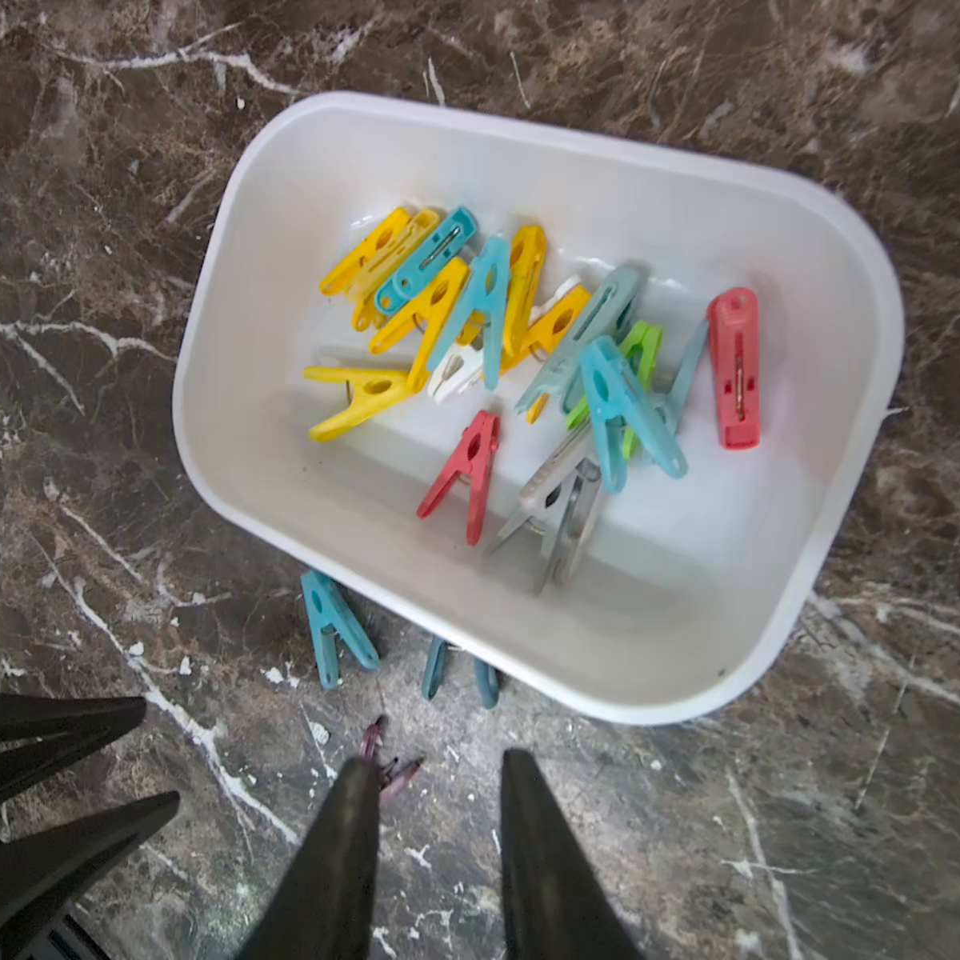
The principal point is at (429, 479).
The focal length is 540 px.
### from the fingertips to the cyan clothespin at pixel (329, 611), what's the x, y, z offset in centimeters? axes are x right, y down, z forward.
(-5.4, 1.2, 17.4)

